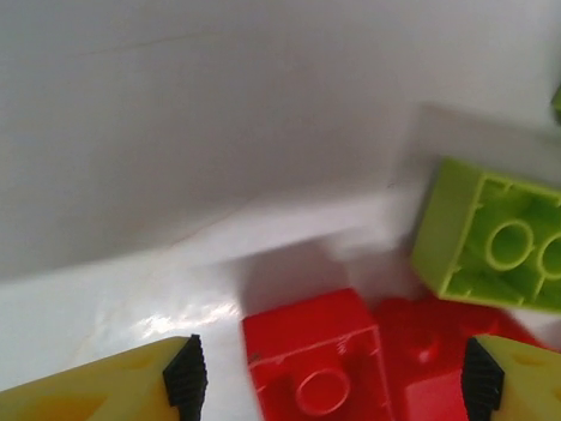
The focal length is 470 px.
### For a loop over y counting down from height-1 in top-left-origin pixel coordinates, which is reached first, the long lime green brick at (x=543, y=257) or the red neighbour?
the red neighbour

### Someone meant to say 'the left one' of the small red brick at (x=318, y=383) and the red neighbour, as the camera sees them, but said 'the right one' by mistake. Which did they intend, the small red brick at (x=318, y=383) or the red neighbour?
the small red brick

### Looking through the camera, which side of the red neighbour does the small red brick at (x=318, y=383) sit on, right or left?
left

